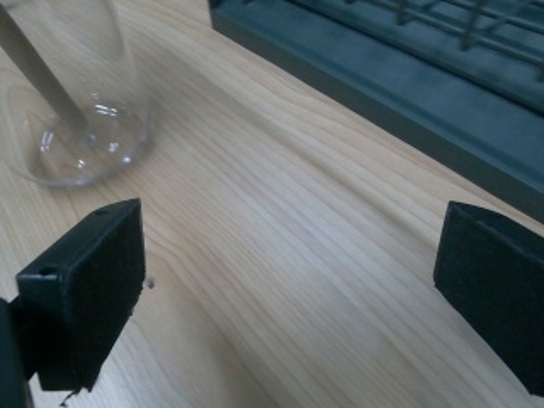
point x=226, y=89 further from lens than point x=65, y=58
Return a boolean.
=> True
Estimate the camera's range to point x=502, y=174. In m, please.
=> 0.15 m.
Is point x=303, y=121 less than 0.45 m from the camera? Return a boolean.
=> True
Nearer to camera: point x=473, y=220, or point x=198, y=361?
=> Point x=473, y=220.
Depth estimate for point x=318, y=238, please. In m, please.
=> 0.15 m.
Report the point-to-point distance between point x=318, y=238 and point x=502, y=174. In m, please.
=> 0.08 m.
